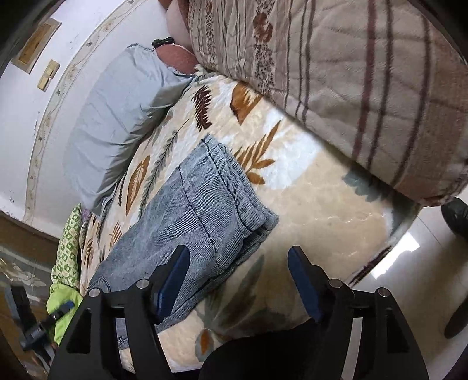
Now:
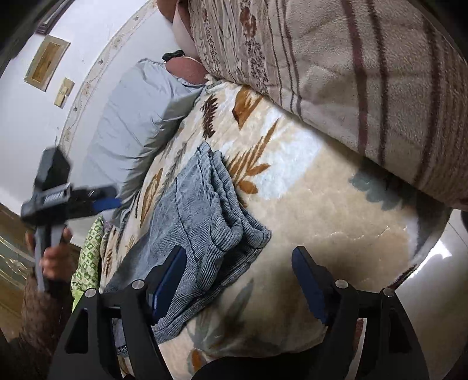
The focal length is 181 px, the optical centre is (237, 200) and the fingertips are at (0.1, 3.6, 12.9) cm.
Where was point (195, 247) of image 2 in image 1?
[210, 231]
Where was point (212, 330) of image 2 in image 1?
[222, 309]
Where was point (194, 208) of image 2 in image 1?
[207, 196]
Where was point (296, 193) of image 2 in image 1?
[299, 185]
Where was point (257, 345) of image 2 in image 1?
[267, 316]
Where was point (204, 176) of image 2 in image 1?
[221, 168]
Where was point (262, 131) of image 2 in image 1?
[265, 129]
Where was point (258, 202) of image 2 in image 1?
[266, 191]
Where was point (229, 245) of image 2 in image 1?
[257, 226]
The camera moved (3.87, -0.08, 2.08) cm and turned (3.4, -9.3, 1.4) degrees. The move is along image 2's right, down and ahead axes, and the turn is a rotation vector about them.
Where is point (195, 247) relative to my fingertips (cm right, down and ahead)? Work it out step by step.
Same point in image 1: (210, 231)
Lens distortion: small
Corrected for the turn = (210, 231) rotated by (-3.4, 9.3, -1.4) degrees = (240, 242)
Disparity in x = 240 − 195 = 45 px
Pixels from centre = 240 − 237 = 3 px
Depth = (focal length × move right − pixels from centre × move ahead) ÷ disparity = (181 × 3.87 − 3 × 2.08) ÷ 45 = (700.47 − 6.24) ÷ 45 = 694.23 ÷ 45 = 15.4 cm
Right of the camera ≈ -3.8 cm
Down from the camera ≈ 4.1 cm
Offset = (right, down, depth) − fingertips = (-3.8, 4.1, 15.4) − (0.1, 3.6, 12.9) = (-3.9, 0.5, 2.5) cm
Is that point where the fingertips would close? no
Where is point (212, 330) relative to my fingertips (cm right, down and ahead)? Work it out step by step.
Same point in image 1: (222, 309)
Lens distortion: too large to triangulate
Depth ≈ 14.1 cm
Right of the camera ≈ -2.5 cm
Down from the camera ≈ 12.6 cm
Offset = (right, down, depth) − fingertips = (-2.5, 12.6, 14.1) − (0.1, 3.6, 12.9) = (-2.6, 9.0, 1.2) cm
Is that point where the fingertips would close? no
